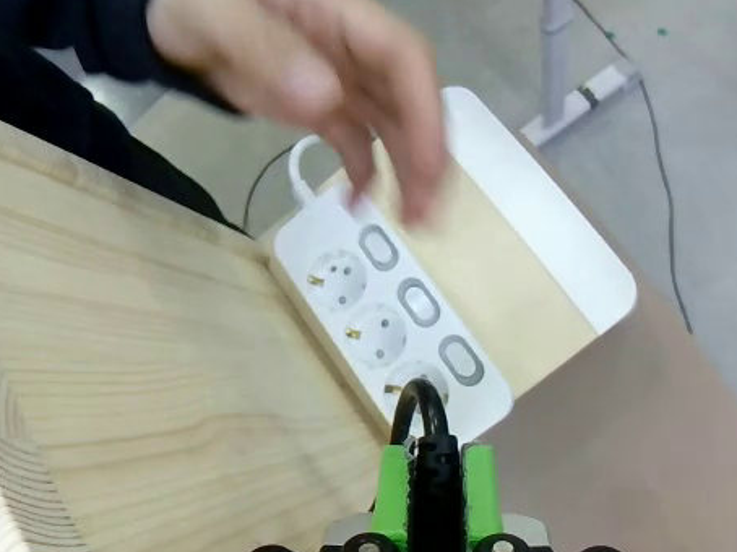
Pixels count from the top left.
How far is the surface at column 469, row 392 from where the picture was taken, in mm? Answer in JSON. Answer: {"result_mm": 324}
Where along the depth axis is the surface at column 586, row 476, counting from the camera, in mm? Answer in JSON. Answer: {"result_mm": 379}
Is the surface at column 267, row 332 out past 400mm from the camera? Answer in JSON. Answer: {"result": false}
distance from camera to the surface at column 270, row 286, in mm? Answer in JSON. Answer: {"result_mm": 388}
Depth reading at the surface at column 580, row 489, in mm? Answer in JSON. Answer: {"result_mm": 378}
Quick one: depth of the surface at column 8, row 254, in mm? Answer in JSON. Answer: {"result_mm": 160}
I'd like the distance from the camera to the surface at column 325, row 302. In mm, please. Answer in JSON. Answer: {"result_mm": 361}
